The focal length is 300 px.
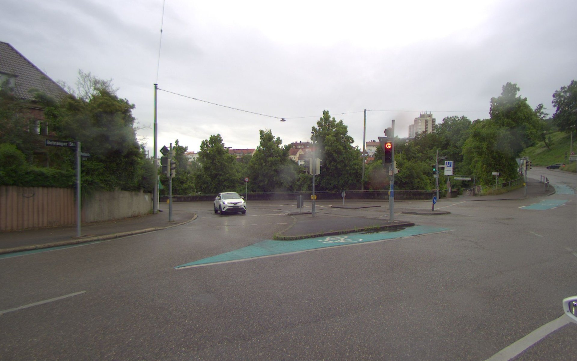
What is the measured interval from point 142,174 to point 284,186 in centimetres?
2240

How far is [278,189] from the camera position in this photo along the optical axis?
39.6 meters

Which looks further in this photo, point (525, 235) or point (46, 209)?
point (46, 209)

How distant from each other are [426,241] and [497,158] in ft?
98.2

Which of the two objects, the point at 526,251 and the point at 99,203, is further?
the point at 99,203

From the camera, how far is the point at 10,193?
427 inches

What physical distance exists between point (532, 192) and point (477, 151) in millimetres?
9946

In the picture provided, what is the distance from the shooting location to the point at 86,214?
1387cm

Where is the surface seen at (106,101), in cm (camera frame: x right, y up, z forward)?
(-796, 334, 1276)

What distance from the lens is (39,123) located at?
1877 cm

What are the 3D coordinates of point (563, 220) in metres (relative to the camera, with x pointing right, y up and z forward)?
(10.89, -1.44, 11.82)

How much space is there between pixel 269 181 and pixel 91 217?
91.4 feet

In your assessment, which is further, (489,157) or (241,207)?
(489,157)

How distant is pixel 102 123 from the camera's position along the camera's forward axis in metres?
13.4

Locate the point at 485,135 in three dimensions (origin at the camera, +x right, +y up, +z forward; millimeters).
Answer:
(21391, 5017, 32548)

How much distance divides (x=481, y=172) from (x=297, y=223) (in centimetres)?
2794

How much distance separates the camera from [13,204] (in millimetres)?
10931

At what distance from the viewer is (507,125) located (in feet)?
109

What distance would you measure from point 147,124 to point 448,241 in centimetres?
1667

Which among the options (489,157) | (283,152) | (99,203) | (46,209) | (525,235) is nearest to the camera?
(525,235)

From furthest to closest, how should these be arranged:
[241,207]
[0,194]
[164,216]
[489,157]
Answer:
1. [489,157]
2. [241,207]
3. [164,216]
4. [0,194]

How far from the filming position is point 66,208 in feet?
42.4

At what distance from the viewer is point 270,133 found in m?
41.5
